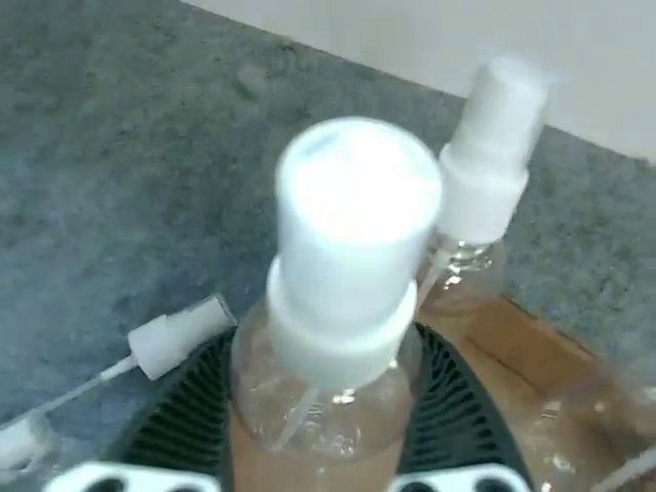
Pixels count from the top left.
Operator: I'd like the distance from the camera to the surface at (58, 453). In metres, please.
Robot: The surface at (58, 453) sits 0.183 metres from the camera.
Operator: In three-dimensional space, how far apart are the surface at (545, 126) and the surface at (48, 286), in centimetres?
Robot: The segment joining the surface at (545, 126) and the surface at (48, 286) has a length of 28.2 centimetres.
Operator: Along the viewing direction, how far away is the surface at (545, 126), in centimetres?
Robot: The depth of the surface at (545, 126) is 27.8 centimetres.
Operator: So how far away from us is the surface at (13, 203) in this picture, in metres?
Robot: Relative to the camera, the surface at (13, 203) sits at a depth of 0.239 metres.
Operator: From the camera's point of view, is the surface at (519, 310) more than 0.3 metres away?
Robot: No.
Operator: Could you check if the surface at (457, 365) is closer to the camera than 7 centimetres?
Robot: No.
